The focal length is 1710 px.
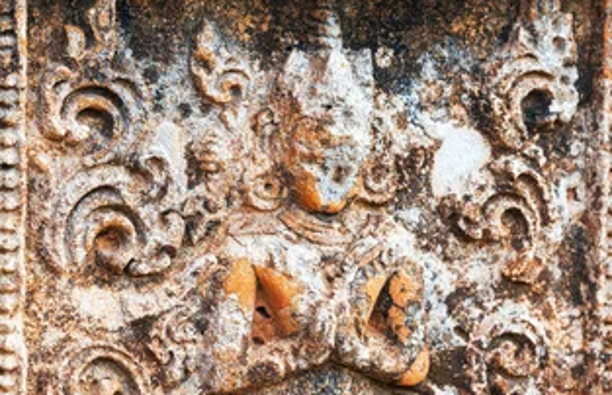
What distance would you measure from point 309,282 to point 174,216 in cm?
35

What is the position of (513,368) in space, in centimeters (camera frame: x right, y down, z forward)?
(51, 42, 415)

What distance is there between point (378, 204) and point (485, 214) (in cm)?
27

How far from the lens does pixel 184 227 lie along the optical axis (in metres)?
3.98

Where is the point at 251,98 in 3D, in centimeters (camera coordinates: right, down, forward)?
(-13, -23, 400)

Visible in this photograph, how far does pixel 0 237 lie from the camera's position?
3.88 meters

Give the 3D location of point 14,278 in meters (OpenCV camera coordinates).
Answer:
(-0.66, 0.19, 3.91)

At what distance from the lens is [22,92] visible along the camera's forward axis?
152 inches

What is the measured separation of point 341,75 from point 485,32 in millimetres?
382

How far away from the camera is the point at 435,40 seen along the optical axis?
406 centimetres

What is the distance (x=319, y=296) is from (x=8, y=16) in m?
0.96

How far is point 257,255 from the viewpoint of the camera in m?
4.00

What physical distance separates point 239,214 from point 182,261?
173mm

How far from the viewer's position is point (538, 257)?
415cm

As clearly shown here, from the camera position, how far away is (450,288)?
13.6 feet

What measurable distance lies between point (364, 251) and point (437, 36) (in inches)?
21.2

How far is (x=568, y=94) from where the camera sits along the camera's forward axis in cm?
411

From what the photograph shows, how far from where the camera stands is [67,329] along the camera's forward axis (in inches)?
156
